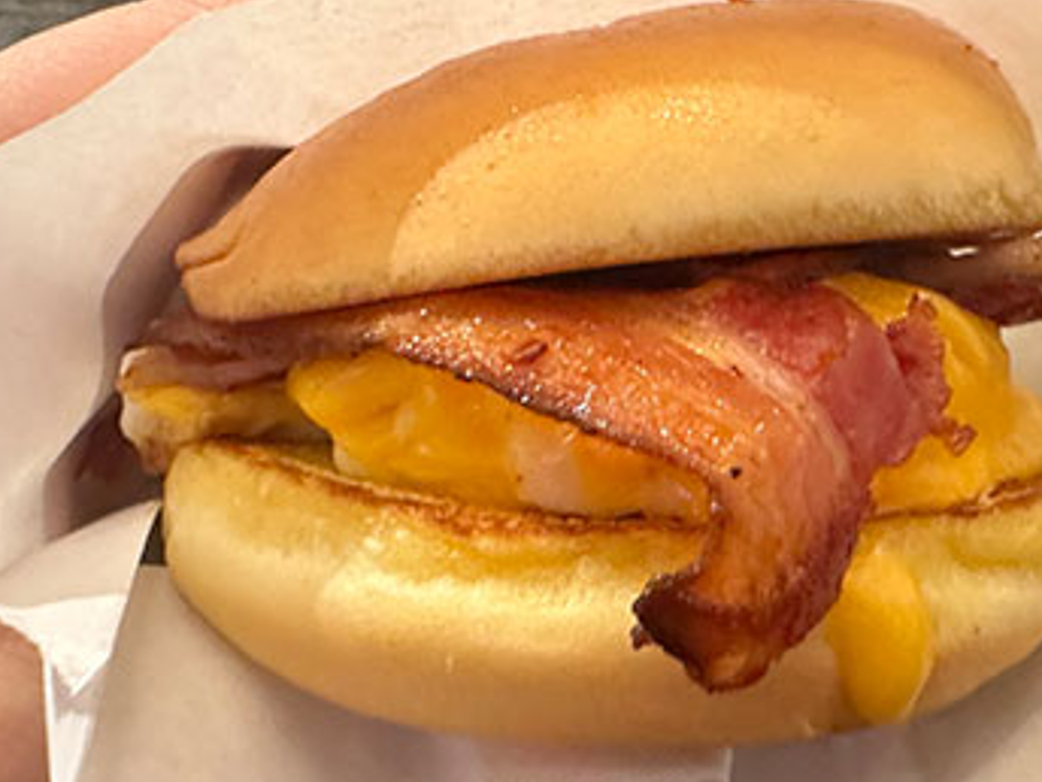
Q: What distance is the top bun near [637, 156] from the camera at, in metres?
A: About 0.177 metres.
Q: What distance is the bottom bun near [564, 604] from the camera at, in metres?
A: About 0.179 metres.
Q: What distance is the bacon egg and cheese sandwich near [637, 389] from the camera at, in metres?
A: About 0.175 metres.
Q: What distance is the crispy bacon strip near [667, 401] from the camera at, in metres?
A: About 0.174 metres.
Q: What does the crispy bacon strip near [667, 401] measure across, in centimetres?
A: I'd put it at 3.5 centimetres.
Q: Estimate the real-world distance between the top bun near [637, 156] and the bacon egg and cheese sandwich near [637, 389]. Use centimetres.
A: Just about 2.3 centimetres.
